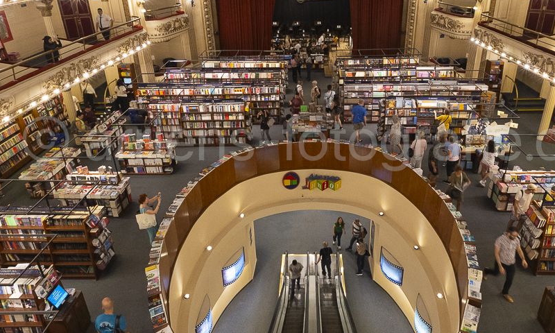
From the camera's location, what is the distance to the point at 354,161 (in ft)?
32.4

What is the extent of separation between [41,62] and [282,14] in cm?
1463

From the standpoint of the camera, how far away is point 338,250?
11463 mm

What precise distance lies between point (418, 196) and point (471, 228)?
4.00ft

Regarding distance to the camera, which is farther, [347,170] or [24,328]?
[347,170]

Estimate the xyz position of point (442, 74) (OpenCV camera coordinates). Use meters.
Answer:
(5.94, -3.29, 13.91)

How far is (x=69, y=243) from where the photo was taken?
772cm

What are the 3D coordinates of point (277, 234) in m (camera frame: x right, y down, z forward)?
(0.03, 2.11, 12.67)

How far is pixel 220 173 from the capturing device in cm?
916

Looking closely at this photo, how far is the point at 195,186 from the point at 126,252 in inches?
73.0

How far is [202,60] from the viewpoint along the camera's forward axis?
1674cm

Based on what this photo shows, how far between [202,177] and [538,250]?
21.3ft

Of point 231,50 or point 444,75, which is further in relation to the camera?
point 231,50

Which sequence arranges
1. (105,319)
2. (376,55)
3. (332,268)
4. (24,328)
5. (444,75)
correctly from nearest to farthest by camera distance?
(105,319)
(24,328)
(332,268)
(444,75)
(376,55)

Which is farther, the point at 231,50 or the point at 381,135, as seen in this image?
the point at 231,50

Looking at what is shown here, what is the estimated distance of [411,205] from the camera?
8608 millimetres

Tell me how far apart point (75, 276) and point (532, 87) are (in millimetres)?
15799

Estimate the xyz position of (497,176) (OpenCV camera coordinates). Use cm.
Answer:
(476, 22, 840)

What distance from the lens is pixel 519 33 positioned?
1296 cm

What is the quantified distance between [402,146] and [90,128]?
9.74 m

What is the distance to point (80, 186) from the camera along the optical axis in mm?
9249

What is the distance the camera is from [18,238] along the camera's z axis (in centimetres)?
795

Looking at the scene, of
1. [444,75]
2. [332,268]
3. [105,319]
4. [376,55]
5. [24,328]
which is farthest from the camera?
[376,55]
